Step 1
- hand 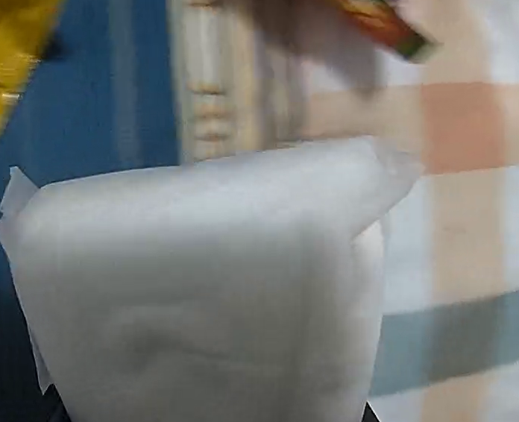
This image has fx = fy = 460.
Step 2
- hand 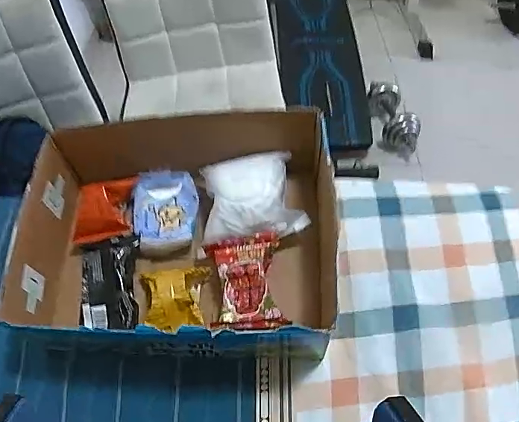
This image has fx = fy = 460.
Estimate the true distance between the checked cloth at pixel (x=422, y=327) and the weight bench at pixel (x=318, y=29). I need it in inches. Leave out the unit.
54.1
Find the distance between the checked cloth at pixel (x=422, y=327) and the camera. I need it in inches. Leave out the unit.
18.3
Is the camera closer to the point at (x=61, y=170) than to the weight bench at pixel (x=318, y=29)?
Yes
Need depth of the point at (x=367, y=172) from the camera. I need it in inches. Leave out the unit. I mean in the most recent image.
54.7
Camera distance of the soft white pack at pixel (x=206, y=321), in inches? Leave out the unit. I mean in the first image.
3.5
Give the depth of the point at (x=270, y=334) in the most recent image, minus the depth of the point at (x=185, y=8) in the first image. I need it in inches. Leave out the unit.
7.8
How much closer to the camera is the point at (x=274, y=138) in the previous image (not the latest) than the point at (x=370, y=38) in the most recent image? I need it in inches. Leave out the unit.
65.2
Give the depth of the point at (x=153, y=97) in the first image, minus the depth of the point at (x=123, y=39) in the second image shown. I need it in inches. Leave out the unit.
-34.7
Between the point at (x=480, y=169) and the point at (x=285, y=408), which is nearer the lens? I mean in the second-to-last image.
point at (x=285, y=408)
